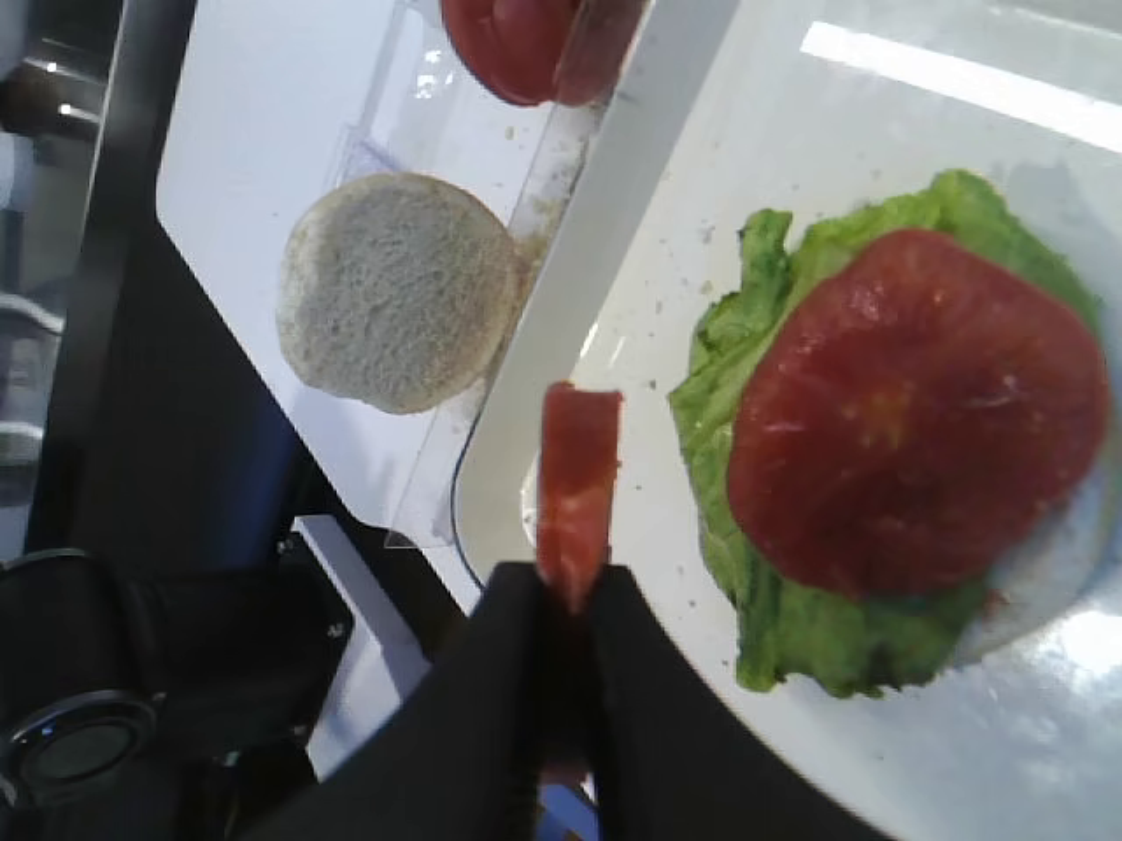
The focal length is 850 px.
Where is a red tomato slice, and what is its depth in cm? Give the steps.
Position in the image: (924, 410)
Edges: (773, 561), (1042, 292)
Size in pixels = sqrt((1042 - 773)^2 + (561 - 292)^2) = 380 px
Physical size: about 7.9 cm
Depth = focal length * physical size / size in pixels = 850 * 7.9 / 380 = 17.7 cm
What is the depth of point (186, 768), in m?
0.478
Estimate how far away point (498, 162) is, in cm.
33.7
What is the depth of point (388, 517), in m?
0.386
